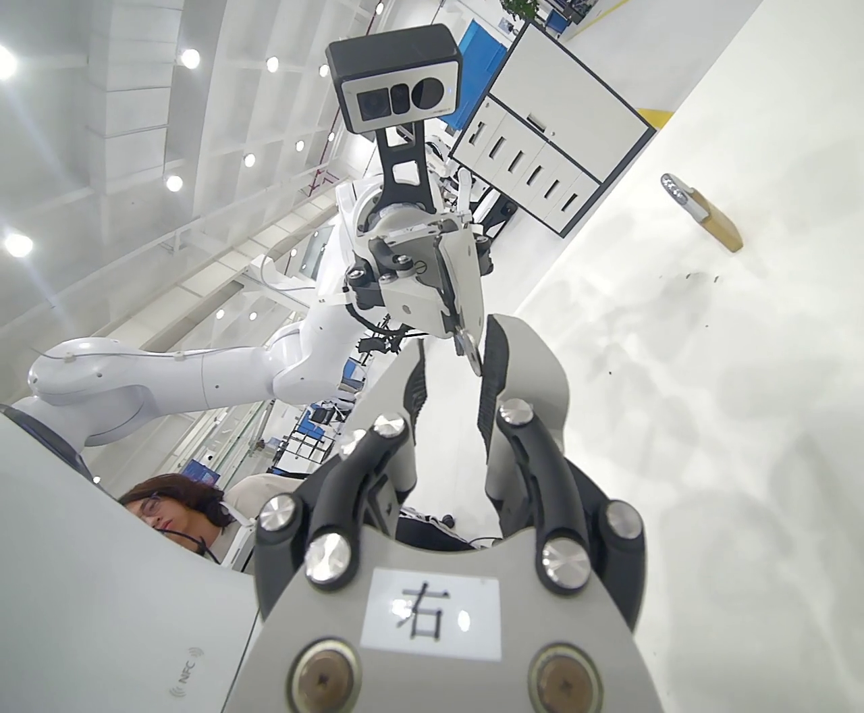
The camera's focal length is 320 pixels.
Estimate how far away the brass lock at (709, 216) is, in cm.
20.6
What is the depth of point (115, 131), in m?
2.553
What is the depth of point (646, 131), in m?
1.664
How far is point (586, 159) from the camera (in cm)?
184.8
